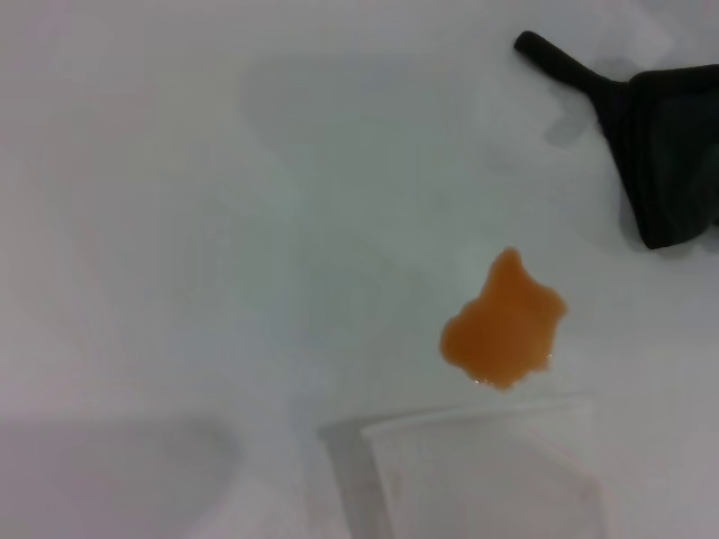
distance from camera to the orange-brown liquid blotch at (x=503, y=323) (centimetres)? -> Roughly 28.1 cm.
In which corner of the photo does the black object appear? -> The upper right corner.
i need the depth for the spot at (x=129, y=359)
I need it in centimetres. -> The spot at (x=129, y=359) sits about 24.4 cm away.
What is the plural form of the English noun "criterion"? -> Criteria.
In this picture, how far from the camera is the spot at (x=595, y=358) (centimetres)? -> It's about 28.2 cm away.
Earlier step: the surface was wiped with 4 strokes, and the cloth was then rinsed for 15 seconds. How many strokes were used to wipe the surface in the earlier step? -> The surface was wiped with 4 strokes.
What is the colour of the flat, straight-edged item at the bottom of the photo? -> The item is white.
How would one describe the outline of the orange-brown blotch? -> The blotch has an irregular, lobed outline with a projection at the top.
